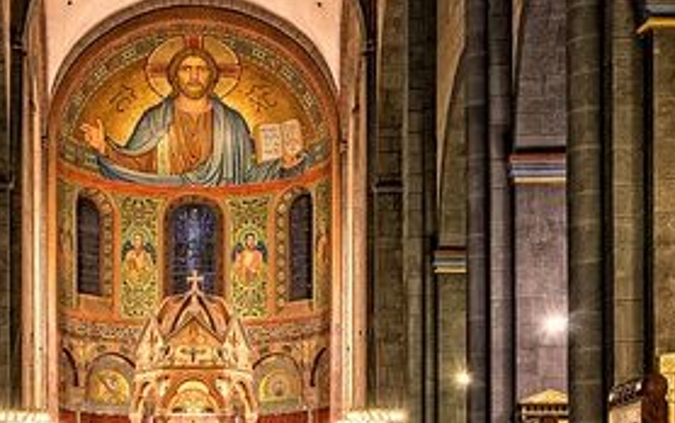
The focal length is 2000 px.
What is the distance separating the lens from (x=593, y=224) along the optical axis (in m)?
14.6

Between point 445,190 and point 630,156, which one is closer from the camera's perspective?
point 630,156

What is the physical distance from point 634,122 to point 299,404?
2855 centimetres

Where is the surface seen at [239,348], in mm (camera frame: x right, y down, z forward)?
(-2032, 2838, 41364)

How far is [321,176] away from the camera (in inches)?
1640

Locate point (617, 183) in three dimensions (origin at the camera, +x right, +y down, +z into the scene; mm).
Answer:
(1999, -200, 14480)

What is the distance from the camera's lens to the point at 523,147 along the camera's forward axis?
19.2 metres

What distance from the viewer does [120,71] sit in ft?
139

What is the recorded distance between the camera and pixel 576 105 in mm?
14848

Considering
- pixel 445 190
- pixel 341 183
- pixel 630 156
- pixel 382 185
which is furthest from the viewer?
pixel 341 183

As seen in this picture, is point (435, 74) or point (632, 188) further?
point (435, 74)

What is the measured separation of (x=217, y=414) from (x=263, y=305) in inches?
120

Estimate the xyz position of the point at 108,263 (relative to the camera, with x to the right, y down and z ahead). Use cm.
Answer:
(-502, 115, 4364)

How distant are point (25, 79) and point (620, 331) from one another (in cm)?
2015

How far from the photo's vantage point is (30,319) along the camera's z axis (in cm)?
3383

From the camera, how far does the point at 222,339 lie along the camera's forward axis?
41.1 m

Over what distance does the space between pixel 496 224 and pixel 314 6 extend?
20254mm

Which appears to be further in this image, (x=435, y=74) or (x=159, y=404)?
(x=159, y=404)

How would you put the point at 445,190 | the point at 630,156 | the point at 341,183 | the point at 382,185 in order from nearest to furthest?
the point at 630,156 → the point at 445,190 → the point at 382,185 → the point at 341,183

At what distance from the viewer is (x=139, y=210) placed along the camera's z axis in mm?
43898

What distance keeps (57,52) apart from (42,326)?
5.75 meters

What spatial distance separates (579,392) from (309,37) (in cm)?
2654

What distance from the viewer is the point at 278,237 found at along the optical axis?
4359 centimetres
